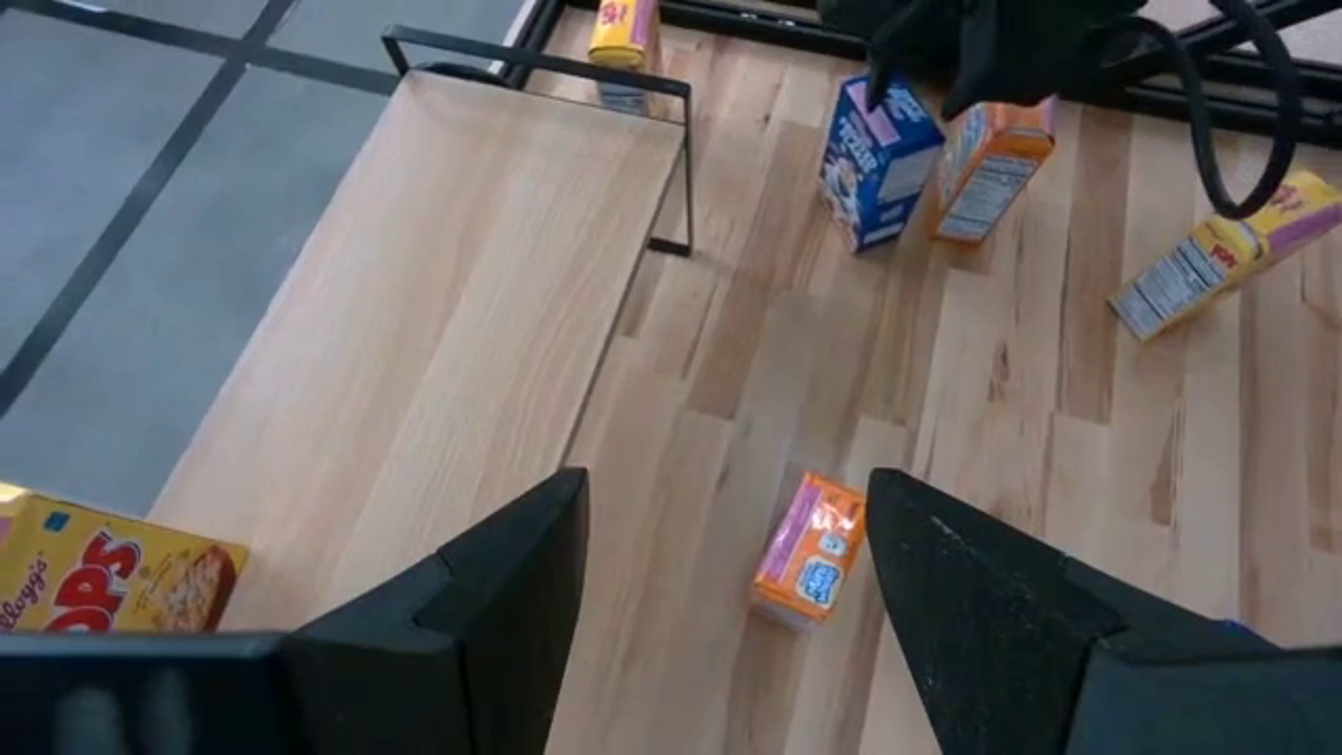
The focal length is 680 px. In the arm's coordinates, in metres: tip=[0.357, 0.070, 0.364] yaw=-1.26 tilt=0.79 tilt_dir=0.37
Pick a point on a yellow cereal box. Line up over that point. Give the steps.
Yellow cereal box: at (105, 573)
Where the gripper would land: (729, 651)
Gap right in the image ≈ -0.240 m
Gap up in the image ≈ 0.014 m
Image right, in the arm's axes = (cos(yaw), sin(yaw)) = (cos(-1.26), sin(-1.26)) = (0.306, -0.952)
Image up, in the arm's axes = (-sin(yaw), cos(yaw)) = (0.952, 0.306)
Move = gap right × image right + gap up × image up = -0.240 × (0.306, -0.952) + 0.014 × (0.952, 0.306) = (-0.060, 0.233) m
Target = tip + move = (0.357, 0.070) + (-0.060, 0.233) = (0.297, 0.303) m
Length of the move = √((-0.060)² + 0.233²) = 0.241 m
Lined up before the move (within 0.02 m)? 0.241 ≥ 0.02, so no
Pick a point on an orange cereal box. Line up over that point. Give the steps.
Orange cereal box: at (818, 537)
Where the gripper would land: (729, 651)
Gap right in the image ≈ 0.047 m
Gap up in the image ≈ 0.047 m
Image right, in the arm's axes = (cos(yaw), sin(yaw)) = (cos(-1.26), sin(-1.26)) = (0.306, -0.952)
Image up, in the arm's axes = (-sin(yaw), cos(yaw)) = (0.952, 0.306)
Move = gap right × image right + gap up × image up = 0.047 × (0.306, -0.952) + 0.047 × (0.952, 0.306) = (0.059, -0.030) m
Target = tip + move = (0.357, 0.070) + (0.059, -0.030) = (0.416, 0.040) m
Length of the move = √(0.059² + (-0.030)²) = 0.066 m
Lined up before the move (within 0.02 m)? 0.066 ≥ 0.02, so no
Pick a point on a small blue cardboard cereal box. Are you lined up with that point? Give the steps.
Small blue cardboard cereal box: at (883, 147)
Where the gripper would land: (729, 651)
Gap right in the image ≈ 0.111 m
Gap up in the image ≈ 0.304 m
Image right, in the arm's axes = (cos(yaw), sin(yaw)) = (cos(-1.26), sin(-1.26)) = (0.306, -0.952)
Image up, in the arm's axes = (-sin(yaw), cos(yaw)) = (0.952, 0.306)
Move = gap right × image right + gap up × image up = 0.111 × (0.306, -0.952) + 0.304 × (0.952, 0.306) = (0.323, -0.013) m
Target = tip + move = (0.357, 0.070) + (0.323, -0.013) = (0.680, 0.057) m
Length of the move = √(0.323² + (-0.013)²) = 0.323 m
Lined up (within 0.02 m)? 0.323 ≥ 0.02, so no
